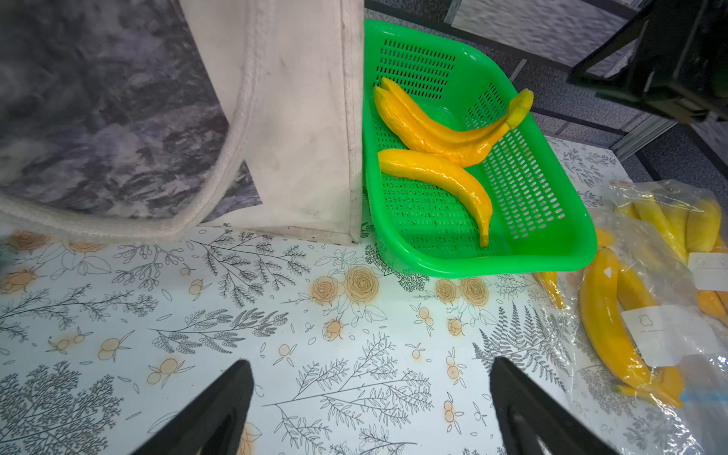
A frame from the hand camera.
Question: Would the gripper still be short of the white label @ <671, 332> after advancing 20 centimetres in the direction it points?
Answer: no

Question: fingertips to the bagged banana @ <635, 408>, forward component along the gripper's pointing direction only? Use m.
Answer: approximately 0.117 metres

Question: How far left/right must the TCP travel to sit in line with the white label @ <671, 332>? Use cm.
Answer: right: 32.4 centimetres

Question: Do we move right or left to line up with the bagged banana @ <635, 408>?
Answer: right

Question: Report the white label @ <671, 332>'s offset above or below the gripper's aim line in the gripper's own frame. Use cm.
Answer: down: 13.1 centimetres

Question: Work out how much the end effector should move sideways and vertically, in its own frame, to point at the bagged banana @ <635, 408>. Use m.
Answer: right: 0.320 metres; down: 0.233 metres

